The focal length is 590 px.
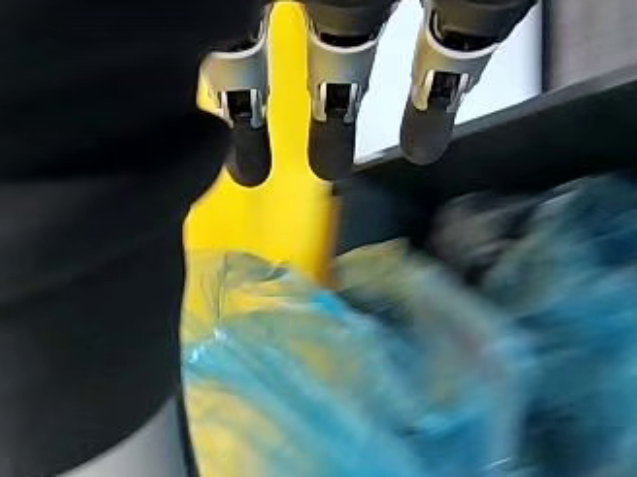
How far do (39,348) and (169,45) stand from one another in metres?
0.03

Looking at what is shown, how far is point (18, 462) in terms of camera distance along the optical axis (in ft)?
0.20

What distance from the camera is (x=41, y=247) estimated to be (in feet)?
0.16

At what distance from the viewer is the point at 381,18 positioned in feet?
0.40

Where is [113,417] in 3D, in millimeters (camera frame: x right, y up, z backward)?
(-23, -20, -66)

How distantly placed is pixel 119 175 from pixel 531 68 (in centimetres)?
78.2

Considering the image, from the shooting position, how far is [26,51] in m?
0.04

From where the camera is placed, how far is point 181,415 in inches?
2.99

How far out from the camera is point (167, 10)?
0.163 ft

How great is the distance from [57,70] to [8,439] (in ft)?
0.12

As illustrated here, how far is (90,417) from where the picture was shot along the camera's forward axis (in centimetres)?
6.4

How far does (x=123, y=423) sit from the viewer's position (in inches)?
2.64

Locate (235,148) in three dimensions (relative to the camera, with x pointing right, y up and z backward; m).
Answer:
(-0.022, 0.024, -0.156)

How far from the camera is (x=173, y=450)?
0.08 metres

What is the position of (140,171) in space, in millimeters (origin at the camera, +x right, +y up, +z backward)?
(-16, 6, -53)
